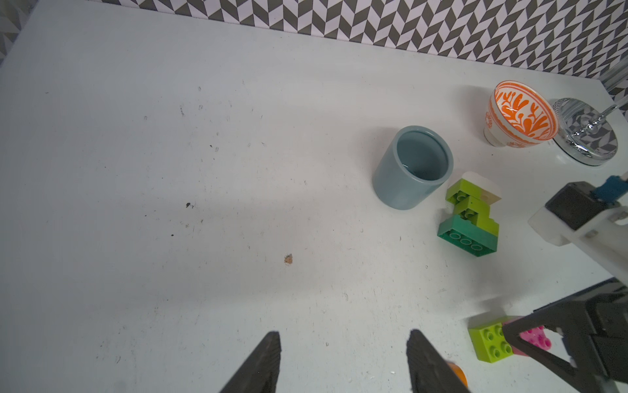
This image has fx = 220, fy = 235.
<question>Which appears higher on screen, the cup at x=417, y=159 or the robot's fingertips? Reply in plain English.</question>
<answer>The cup at x=417, y=159 is higher in the photo.</answer>
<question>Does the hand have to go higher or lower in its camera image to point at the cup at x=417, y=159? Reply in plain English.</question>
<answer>Up, toward the cup at x=417, y=159.</answer>
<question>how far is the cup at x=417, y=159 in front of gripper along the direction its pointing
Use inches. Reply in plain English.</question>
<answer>9.1 inches along the approach axis.</answer>
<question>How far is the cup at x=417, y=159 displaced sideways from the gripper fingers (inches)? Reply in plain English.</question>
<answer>Approximately 4.5 inches to the right.</answer>
